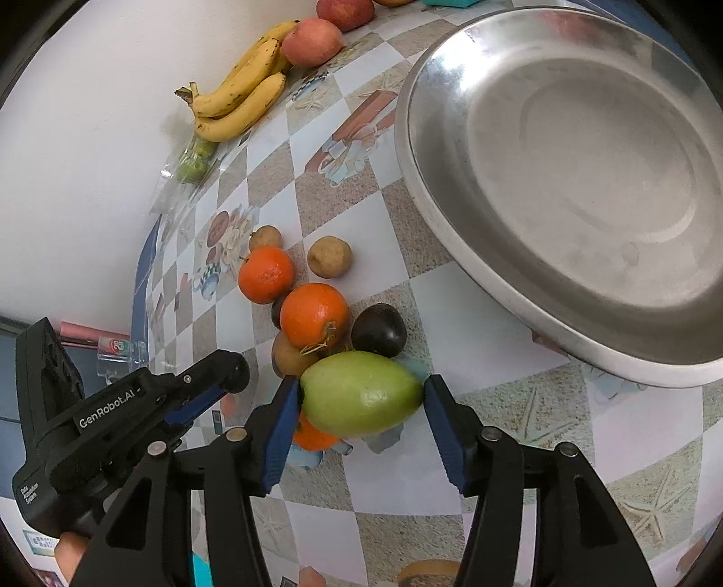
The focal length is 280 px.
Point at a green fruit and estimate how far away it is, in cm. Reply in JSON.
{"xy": [357, 394], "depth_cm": 10.6}
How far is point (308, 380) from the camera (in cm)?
11.5
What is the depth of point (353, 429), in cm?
10.7
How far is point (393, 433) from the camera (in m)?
0.132
